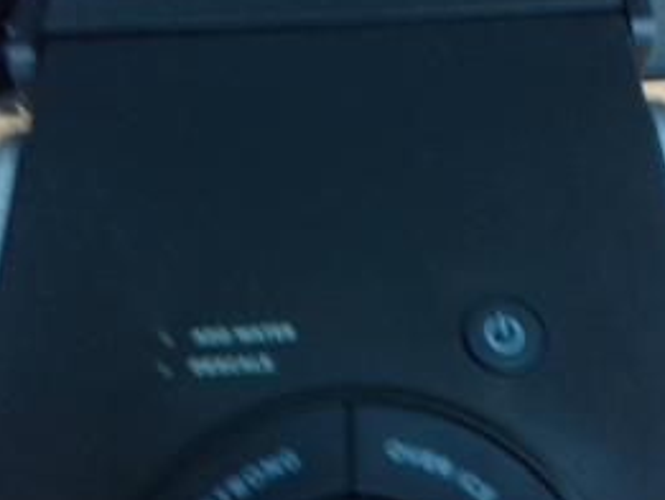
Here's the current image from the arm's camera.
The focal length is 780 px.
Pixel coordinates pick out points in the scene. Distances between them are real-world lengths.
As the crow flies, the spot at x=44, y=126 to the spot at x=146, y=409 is 2 in.
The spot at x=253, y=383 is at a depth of 4 in.
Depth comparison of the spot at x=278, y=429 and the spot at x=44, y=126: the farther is the spot at x=44, y=126.
